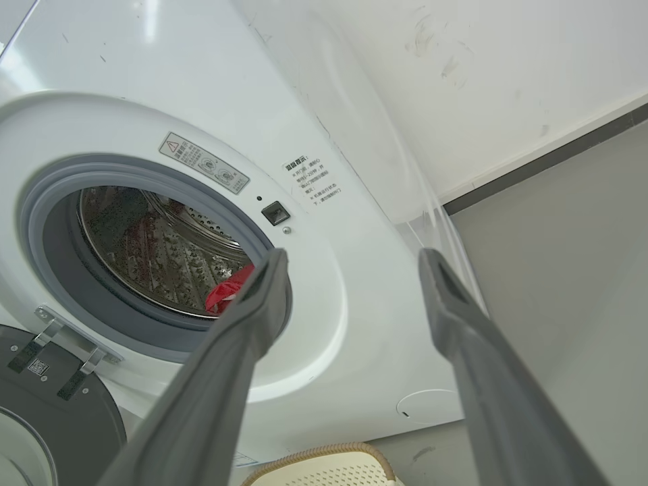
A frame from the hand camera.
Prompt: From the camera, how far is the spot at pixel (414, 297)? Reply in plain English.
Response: 14.6in.

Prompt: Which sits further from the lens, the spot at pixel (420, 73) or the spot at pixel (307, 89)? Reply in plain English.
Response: The spot at pixel (420, 73), I'd say.

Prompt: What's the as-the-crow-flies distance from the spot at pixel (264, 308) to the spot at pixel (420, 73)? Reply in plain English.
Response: Somewhere around 33.0in.

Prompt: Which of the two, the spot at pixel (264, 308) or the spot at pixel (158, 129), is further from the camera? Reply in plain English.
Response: The spot at pixel (158, 129) is further.

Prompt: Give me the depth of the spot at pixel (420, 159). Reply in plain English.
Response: Roughly 35.3in from the viewpoint.

